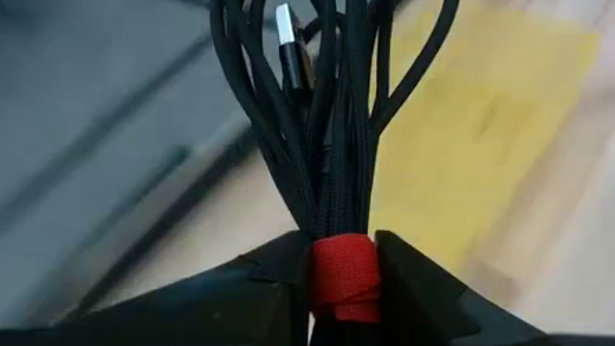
Verify: the surface at column 222, row 228 has smaller depth from the camera than the surface at column 3, row 141. (Y/N)
Y.
Verify: the surface at column 501, row 46 has smaller depth from the camera than the surface at column 167, row 127. (Y/N)
Y.
Verify: the surface at column 456, row 96 has smaller depth from the camera than the surface at column 24, row 89. (Y/N)
Y.
At what distance from the camera does the surface at column 13, row 38 appear (feet)? Answer in a sentence.
In camera coordinates, the surface at column 13, row 38 has a depth of 7.8 feet.
